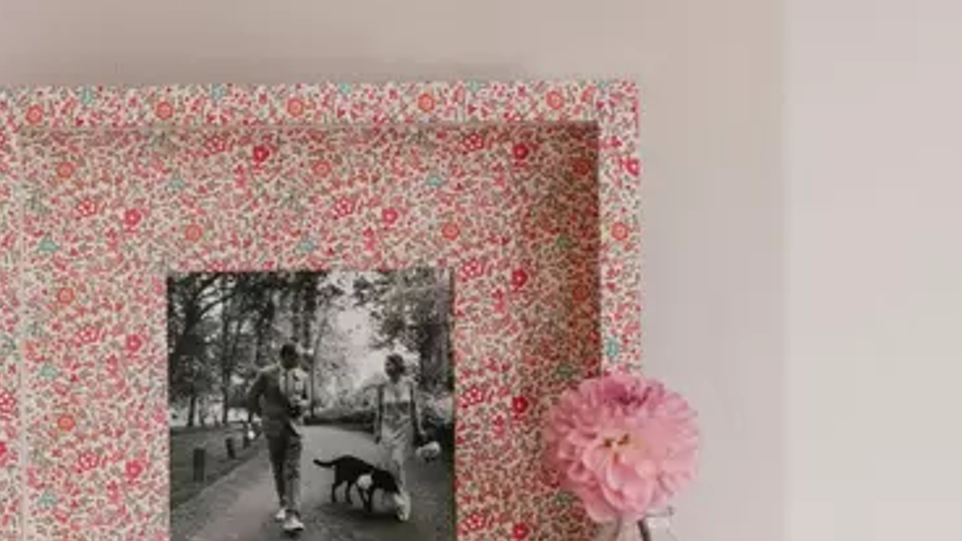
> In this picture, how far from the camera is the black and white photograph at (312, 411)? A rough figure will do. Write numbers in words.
One hundred twenty centimetres.
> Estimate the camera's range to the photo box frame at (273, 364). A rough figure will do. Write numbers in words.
One hundred twenty centimetres.
